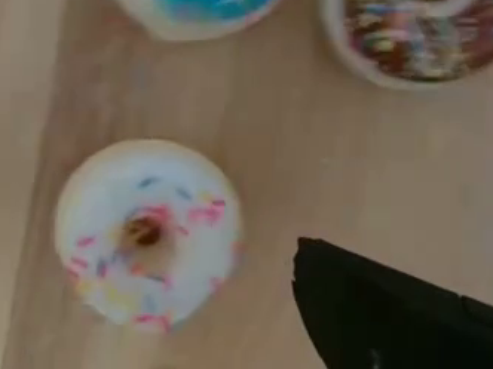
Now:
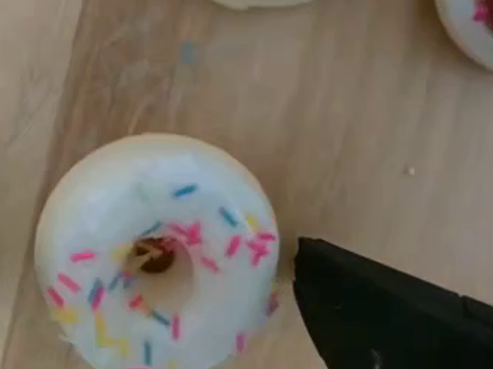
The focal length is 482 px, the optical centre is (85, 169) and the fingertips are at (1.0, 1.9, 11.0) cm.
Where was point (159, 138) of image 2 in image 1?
[139, 144]
